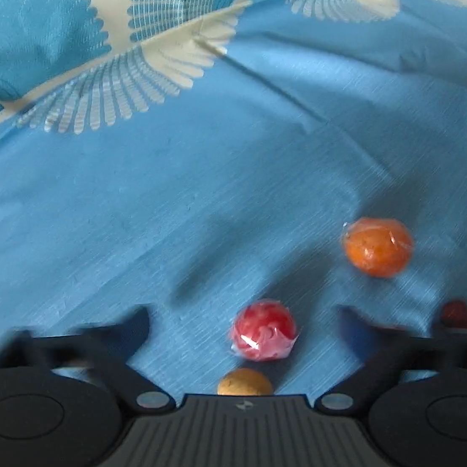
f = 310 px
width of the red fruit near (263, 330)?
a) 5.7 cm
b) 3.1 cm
b
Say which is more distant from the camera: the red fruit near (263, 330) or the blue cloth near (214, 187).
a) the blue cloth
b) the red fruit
a
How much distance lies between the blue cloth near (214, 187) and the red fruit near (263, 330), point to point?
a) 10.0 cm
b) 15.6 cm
a
